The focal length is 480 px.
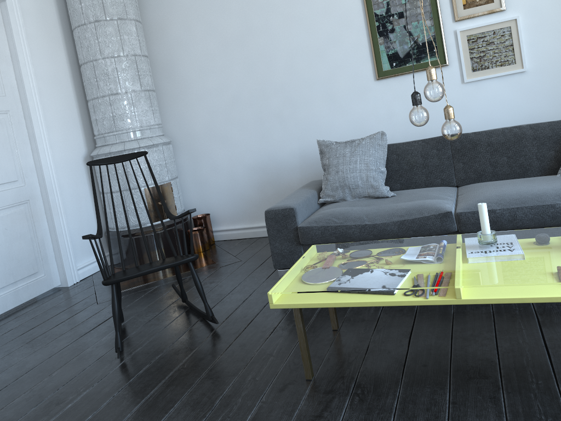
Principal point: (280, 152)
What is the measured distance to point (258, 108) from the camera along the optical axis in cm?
433

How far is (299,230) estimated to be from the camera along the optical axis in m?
3.06

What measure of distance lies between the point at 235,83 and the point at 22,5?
1855mm

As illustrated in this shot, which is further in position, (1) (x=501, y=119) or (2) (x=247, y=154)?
(2) (x=247, y=154)

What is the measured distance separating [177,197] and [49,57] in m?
1.64

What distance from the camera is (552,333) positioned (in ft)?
6.43

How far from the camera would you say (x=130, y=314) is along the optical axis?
3062 mm

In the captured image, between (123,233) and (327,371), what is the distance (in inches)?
106

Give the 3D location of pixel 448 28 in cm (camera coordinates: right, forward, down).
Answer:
(128, 369, -95)

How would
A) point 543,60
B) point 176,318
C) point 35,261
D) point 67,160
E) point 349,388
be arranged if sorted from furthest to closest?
point 67,160
point 35,261
point 543,60
point 176,318
point 349,388

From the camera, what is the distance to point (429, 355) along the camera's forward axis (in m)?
1.96

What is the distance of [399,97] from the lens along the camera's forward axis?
3882mm

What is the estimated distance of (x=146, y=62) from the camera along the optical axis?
4366mm

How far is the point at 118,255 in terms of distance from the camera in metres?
4.24

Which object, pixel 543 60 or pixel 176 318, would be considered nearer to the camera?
pixel 176 318

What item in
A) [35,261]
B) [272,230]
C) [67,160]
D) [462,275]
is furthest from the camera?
[462,275]

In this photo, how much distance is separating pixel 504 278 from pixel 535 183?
7.99 meters

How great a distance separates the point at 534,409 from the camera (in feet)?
5.05

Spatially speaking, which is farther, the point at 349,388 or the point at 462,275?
the point at 462,275

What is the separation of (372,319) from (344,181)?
1190mm

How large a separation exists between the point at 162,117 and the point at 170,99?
0.20 meters

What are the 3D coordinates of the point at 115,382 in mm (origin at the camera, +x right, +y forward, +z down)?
(-759, 2218, 1054)

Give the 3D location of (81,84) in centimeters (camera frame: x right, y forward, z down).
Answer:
(-184, 447, -63)
